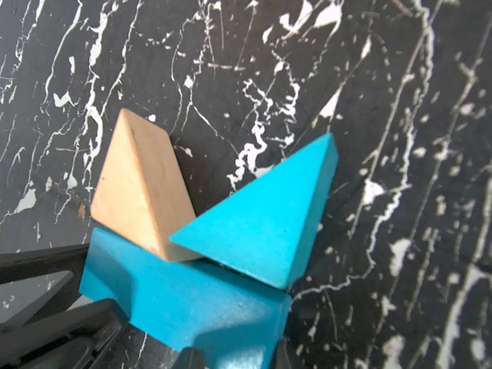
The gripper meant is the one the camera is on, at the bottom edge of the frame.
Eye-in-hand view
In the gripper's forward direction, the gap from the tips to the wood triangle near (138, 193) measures 0.023m.
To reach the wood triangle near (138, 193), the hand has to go left.
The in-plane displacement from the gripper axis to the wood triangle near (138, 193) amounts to 0.035m to the left and 0.049m up.
